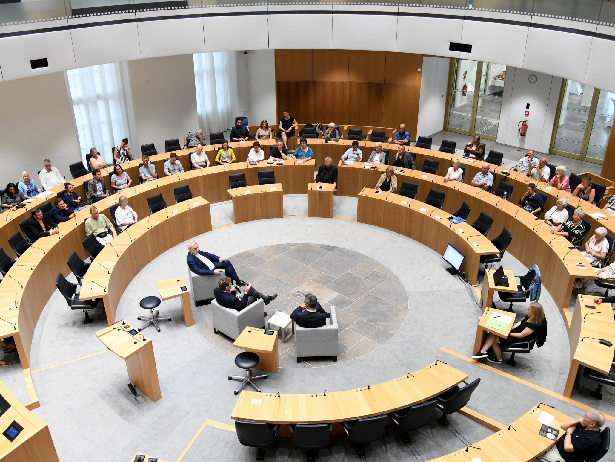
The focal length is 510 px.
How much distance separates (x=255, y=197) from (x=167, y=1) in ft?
19.7

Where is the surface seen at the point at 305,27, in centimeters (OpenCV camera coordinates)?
(-7, -581, 1449)

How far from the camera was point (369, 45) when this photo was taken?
14.4m

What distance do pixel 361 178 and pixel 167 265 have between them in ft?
17.3

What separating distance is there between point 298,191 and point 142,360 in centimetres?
729

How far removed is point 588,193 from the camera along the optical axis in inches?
414

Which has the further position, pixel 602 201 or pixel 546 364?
pixel 602 201

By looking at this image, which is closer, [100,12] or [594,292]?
[594,292]

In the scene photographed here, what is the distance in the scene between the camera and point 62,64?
11547 mm

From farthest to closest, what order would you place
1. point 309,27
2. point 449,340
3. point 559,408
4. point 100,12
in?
point 309,27 > point 100,12 > point 449,340 > point 559,408

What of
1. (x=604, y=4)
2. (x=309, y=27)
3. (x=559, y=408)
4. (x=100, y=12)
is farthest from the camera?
(x=309, y=27)

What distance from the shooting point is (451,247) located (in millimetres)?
9615

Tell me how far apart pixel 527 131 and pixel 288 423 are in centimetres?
1349

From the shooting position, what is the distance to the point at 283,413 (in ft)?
18.5

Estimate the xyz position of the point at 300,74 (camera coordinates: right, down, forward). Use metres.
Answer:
(-0.25, -5.33, 17.22)

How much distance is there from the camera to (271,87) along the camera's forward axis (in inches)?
685

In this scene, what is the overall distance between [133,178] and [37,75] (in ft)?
11.7

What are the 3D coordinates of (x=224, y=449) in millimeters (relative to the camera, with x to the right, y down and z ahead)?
(-988, 2590, 5985)

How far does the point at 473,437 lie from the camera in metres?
6.19

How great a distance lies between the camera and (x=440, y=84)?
56.0ft

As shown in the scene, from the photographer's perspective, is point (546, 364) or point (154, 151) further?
point (154, 151)

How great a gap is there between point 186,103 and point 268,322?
10.7 meters

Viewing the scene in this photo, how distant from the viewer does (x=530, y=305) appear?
7128mm
